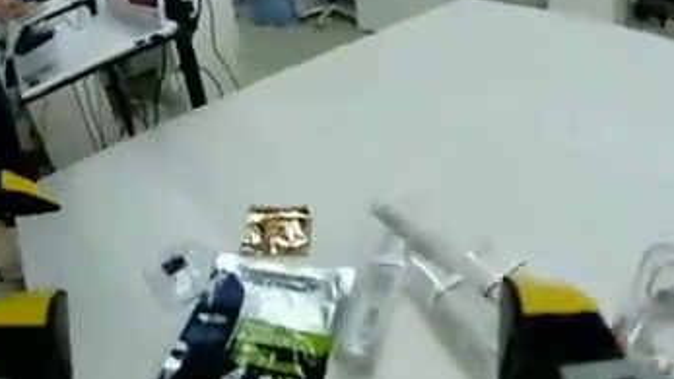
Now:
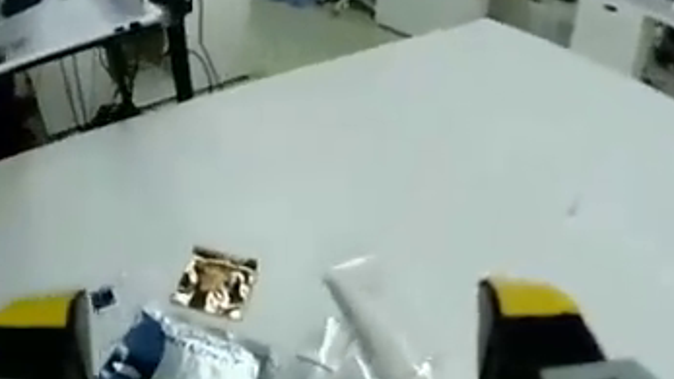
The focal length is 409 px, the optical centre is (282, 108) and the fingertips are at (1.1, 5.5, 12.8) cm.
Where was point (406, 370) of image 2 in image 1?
[462, 257]
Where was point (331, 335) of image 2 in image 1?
[392, 242]
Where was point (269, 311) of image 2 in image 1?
[329, 244]
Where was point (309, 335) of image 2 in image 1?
[371, 252]
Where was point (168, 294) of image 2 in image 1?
[236, 248]
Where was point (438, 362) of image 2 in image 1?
[487, 248]
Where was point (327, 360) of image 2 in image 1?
[395, 261]
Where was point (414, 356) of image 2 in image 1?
[466, 247]
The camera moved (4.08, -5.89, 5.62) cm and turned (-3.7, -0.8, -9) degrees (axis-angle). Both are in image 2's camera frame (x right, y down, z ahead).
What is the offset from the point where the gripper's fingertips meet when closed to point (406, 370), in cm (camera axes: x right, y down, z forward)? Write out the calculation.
Match in image 1: (462, 257)
Lens distortion: too large to triangulate
Depth by eye ~ 21.8 cm
Right of the camera ~ 8.2 cm
Down from the camera ~ 17.1 cm
Offset = (right, down, depth) - fingertips = (8.2, 17.1, 21.8) - (1.1, 5.5, 12.8) = (7.1, 11.6, 9.0) cm
Between the fingers? no
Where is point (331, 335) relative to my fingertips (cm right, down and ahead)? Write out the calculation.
Match in image 1: (392, 242)
Lens distortion: too large to triangulate
Depth by eye ~ 26.5 cm
Right of the camera ~ 3.6 cm
Down from the camera ~ 16.6 cm
Offset = (right, down, depth) - fingertips = (3.6, 16.6, 26.5) - (1.1, 5.5, 12.8) = (2.5, 11.1, 13.7) cm
Between the fingers? no
